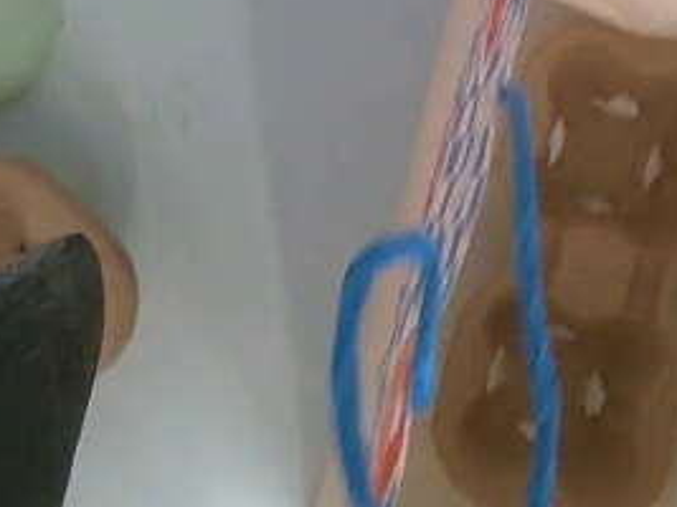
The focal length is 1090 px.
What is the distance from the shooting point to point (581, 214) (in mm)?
491

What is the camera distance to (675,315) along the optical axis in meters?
0.473

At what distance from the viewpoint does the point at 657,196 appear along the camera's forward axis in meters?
0.494

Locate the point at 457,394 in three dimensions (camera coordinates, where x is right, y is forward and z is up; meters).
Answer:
(0.053, 0.483, -0.060)

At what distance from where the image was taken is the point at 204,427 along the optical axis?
51.3 cm

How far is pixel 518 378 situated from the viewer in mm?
497

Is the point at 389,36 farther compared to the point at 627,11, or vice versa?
the point at 389,36

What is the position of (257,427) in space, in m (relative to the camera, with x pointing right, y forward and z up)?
(-0.036, 0.513, -0.077)

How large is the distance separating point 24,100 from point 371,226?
0.555 ft

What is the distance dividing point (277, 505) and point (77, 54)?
226mm

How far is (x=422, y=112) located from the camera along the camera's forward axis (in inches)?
19.96

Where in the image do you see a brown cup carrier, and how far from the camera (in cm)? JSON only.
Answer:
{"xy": [592, 272], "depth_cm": 47.1}

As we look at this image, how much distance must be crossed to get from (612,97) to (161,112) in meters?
0.210

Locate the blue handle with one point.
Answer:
[538,351]

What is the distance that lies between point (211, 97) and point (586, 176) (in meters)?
0.179

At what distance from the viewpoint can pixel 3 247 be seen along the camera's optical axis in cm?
47.7

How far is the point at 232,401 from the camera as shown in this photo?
51.3 cm

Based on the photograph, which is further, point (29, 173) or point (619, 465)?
point (619, 465)
